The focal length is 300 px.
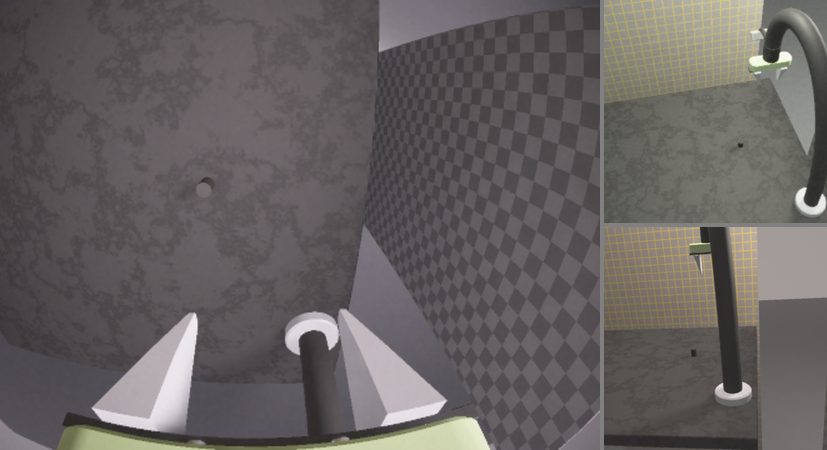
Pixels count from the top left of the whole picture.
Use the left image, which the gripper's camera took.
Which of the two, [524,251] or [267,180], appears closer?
[267,180]

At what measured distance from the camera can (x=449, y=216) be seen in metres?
0.661

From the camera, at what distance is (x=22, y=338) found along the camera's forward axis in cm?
45.4

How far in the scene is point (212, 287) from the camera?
16.78 inches

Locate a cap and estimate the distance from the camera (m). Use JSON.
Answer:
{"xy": [206, 187], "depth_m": 0.336}

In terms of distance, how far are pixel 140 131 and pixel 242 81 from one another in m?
0.141

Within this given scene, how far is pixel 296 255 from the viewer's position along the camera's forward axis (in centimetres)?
41.7

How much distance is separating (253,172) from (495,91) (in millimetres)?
493

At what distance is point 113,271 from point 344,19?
485mm

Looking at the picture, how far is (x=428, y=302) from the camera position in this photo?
29.34 inches

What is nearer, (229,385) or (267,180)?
(267,180)

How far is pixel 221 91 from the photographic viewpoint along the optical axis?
316mm

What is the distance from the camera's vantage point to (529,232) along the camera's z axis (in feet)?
1.322

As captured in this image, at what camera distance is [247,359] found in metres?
0.500

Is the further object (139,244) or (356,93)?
(139,244)

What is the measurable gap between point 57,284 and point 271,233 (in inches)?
16.05

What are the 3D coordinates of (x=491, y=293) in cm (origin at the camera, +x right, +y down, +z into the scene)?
(38.1, 13.5, 49.4)

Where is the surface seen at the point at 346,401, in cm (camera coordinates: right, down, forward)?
(37.8, 134.1, 197.4)
